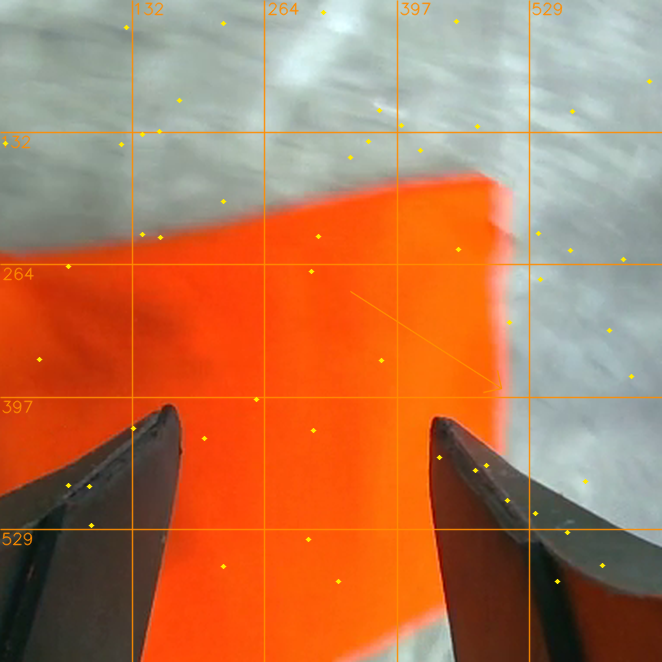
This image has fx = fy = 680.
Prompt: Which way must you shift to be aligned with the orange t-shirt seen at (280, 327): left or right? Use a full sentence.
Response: To line up with the orange t-shirt seen at (280, 327), the gripper must shift left.

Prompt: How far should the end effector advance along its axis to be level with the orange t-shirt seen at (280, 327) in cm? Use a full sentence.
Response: Along the gripper's pointing direction, the orange t-shirt seen at (280, 327) lies ahead of the fingertips by 8.9 cm.

